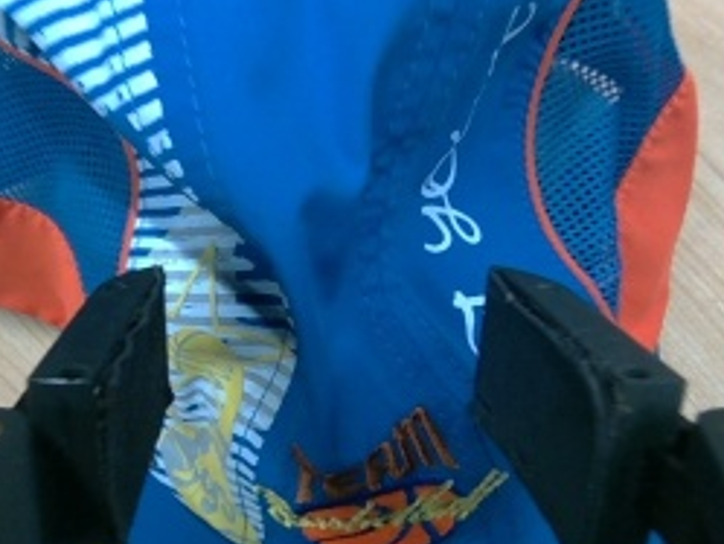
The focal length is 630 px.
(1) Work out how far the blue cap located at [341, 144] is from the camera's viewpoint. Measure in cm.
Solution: The camera is 8.7 cm from the blue cap located at [341, 144].
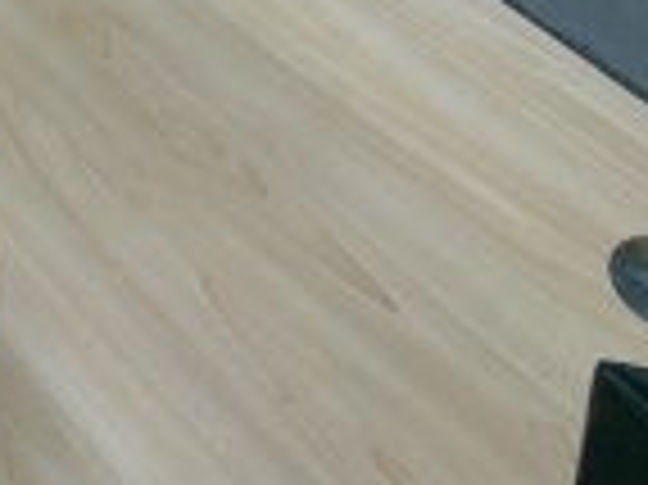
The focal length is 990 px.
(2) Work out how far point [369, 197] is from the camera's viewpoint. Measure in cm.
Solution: The camera is 43.5 cm from point [369, 197].
